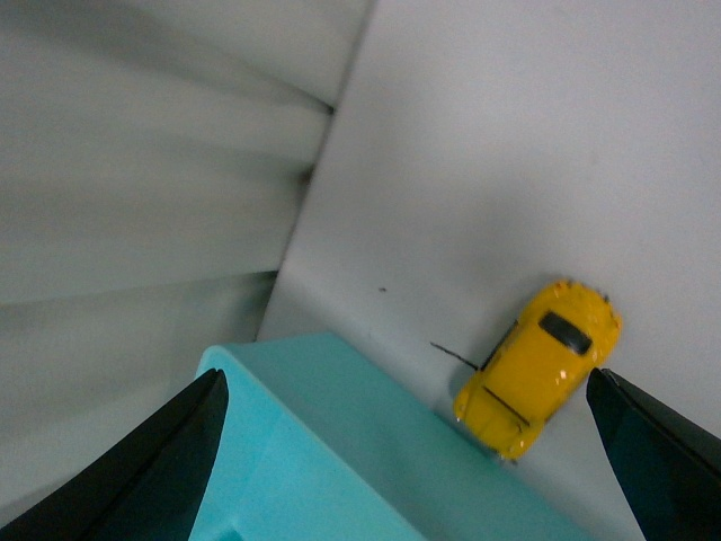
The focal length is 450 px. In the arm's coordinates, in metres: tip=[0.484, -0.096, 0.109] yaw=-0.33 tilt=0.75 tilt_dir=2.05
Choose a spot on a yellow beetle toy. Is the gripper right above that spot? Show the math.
Yellow beetle toy: pixel (539, 366)
Going straight down, the gripper lands at: (538, 315)
Error right in the picture ≈ 0.003 m
Error up in the picture ≈ -0.023 m
Picture right, in the arm's axes = (cos(yaw), sin(yaw)) = (cos(-0.33), sin(-0.33)) = (0.946, -0.324)
Picture up, in the arm's axes = (-sin(yaw), cos(yaw)) = (0.324, 0.946)
Move = error right × picture right + error up × picture up = 0.003 × (0.946, -0.324) + (-0.023) × (0.324, 0.946) = (-0.005, -0.023) m
Target = tip + move = (0.484, -0.096) + (-0.005, -0.023) = (0.479, -0.119) m
Length of the move = √((-0.005)² + (-0.023)²) = 0.024 m
Lined up (within 0.02 m)? 0.024 ≥ 0.02, so no
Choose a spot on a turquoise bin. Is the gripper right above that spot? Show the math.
Turquoise bin: pixel (338, 451)
Going straight down, the gripper lands at: (538, 315)
Error right in the picture ≈ -0.072 m
Error up in the picture ≈ -0.063 m
Picture right, in the arm's axes = (cos(yaw), sin(yaw)) = (cos(-0.33), sin(-0.33)) = (0.946, -0.324)
Picture up, in the arm's axes = (-sin(yaw), cos(yaw)) = (0.324, 0.946)
Move = error right × picture right + error up × picture up = -0.072 × (0.946, -0.324) + (-0.063) × (0.324, 0.946) = (-0.089, -0.036) m
Target = tip + move = (0.484, -0.096) + (-0.089, -0.036) = (0.395, -0.132) m
Length of the move = √((-0.089)² + (-0.036)²) = 0.096 m
Lined up (within 0.02 m)? 0.096 ≥ 0.02, so no
